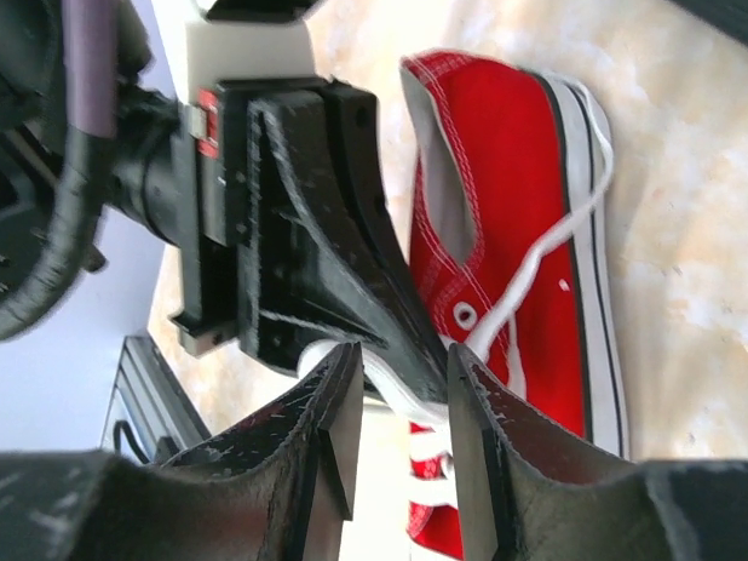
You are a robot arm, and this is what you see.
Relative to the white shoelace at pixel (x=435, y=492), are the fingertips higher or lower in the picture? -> The fingertips are higher in the picture.
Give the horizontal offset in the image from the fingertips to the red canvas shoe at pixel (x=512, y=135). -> 0.042 m to the right to line up with the red canvas shoe at pixel (x=512, y=135).
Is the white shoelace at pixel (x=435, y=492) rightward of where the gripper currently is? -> yep
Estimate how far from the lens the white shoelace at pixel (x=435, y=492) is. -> Its depth is about 0.208 m.
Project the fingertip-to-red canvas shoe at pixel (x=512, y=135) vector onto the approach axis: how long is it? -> Still 0.096 m.
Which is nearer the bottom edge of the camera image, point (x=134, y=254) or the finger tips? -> The finger tips are nearer the bottom of the camera image than point (x=134, y=254).
